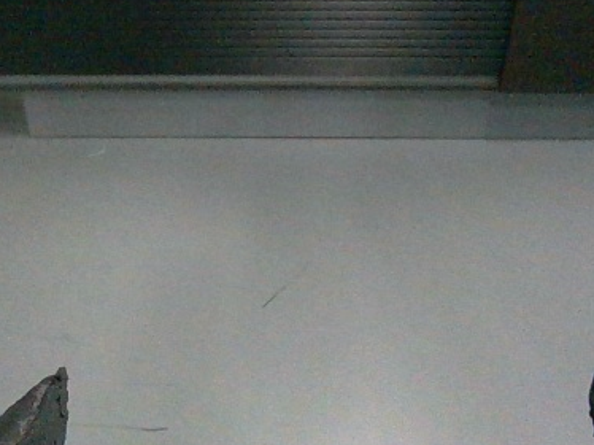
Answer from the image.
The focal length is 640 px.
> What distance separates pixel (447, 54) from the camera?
1668 millimetres or so.
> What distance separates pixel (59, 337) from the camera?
992 millimetres or so.
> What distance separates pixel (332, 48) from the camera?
1670 millimetres or so.
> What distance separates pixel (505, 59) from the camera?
1661 millimetres or so.
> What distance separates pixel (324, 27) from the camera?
1651 millimetres or so.
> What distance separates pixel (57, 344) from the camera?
976 millimetres or so.
